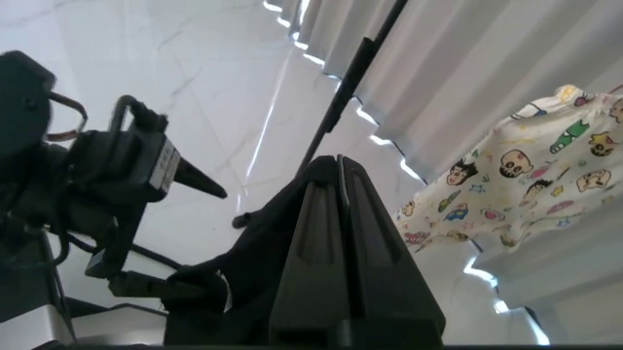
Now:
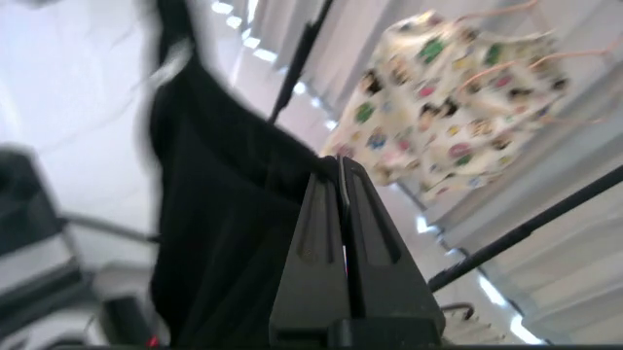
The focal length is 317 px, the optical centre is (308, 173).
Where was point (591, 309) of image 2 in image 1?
out of view
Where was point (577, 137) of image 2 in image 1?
out of view
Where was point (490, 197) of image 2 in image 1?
[568, 252]
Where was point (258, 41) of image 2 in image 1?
[306, 46]
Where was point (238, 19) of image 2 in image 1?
[289, 22]
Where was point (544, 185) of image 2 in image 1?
out of view
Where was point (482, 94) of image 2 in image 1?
[607, 159]
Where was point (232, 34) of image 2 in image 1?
[280, 37]
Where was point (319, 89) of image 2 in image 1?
[369, 102]
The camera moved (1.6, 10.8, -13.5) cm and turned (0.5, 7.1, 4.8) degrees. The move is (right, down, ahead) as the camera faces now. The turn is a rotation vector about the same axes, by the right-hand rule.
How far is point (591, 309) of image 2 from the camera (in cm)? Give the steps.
Same point in image 1: out of view, so can't triangulate
Depth ≈ 112.1 cm
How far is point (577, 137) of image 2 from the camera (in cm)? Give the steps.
Same point in image 1: out of view, so can't triangulate
Depth ≈ 100.7 cm
